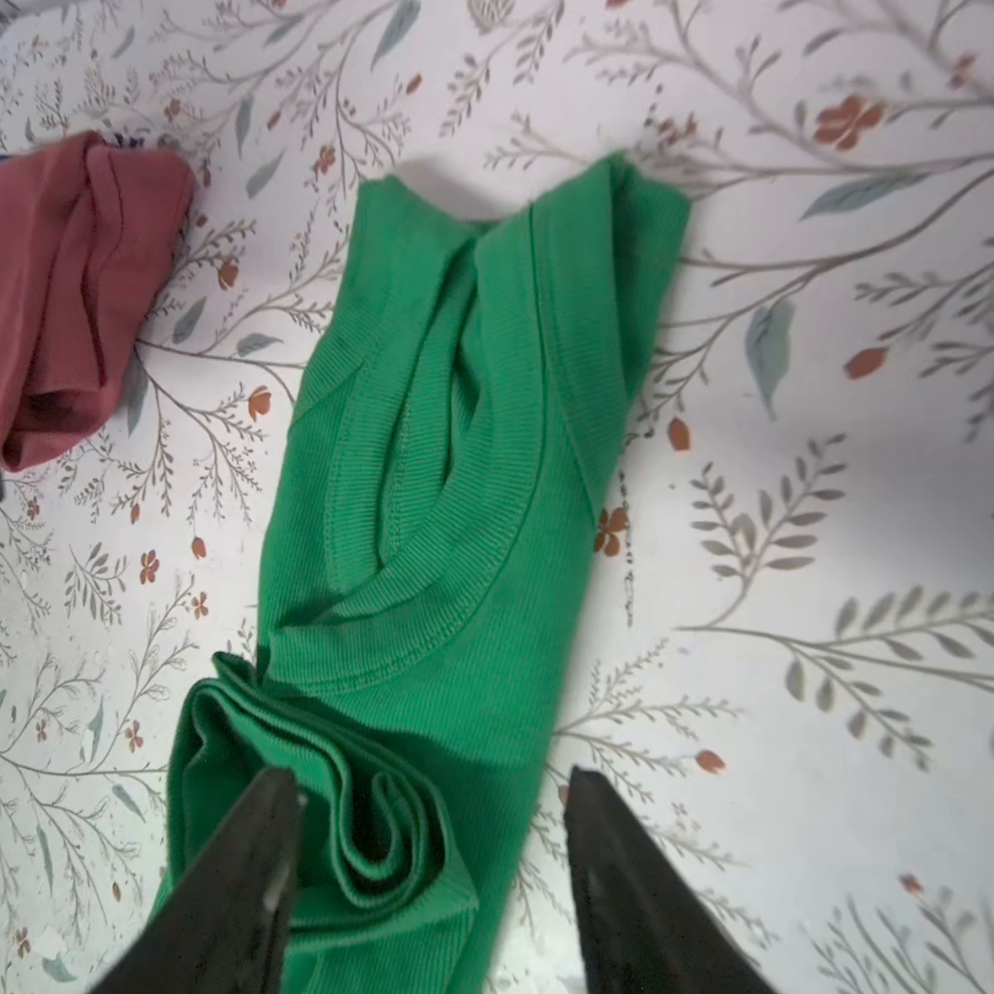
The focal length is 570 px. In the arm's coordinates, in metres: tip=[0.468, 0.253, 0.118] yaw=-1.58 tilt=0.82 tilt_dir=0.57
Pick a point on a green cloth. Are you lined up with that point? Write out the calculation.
Green cloth: at (479, 362)
Going straight down, the gripper lands at: (592, 703)
Error right in the image: about -0.032 m
Error up in the image: about 0.112 m
Image right, in the arm's axes = (cos(yaw), sin(yaw)) = (cos(-1.58), sin(-1.58)) = (-0.009, -1.000)
Image up, in the arm's axes = (-sin(yaw), cos(yaw)) = (1.000, -0.009)
Move = error right * image right + error up * image up = -0.032 * (-0.009, -1.000) + 0.112 * (1.000, -0.009) = (0.112, 0.031) m
Target = tip + move = (0.468, 0.253) + (0.112, 0.031) = (0.580, 0.284) m
Length of the move = sqrt(0.112^2 + 0.031^2) = 0.116 m
Lined up (within 0.02 m)? 0.116 >= 0.02, so no
